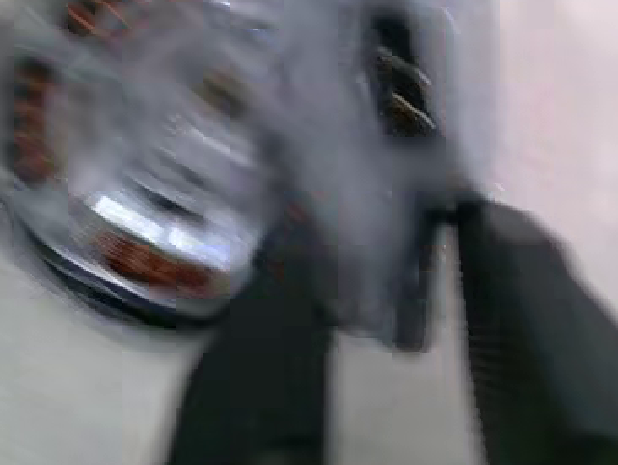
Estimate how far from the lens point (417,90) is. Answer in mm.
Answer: 87 millimeters.
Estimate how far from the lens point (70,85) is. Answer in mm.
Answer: 138 millimeters.
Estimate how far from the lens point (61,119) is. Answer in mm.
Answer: 137 millimeters.
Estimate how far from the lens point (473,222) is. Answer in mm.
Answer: 82 millimeters.
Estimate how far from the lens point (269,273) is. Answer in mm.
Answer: 76 millimeters.
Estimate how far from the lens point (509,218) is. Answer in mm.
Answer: 82 millimeters.
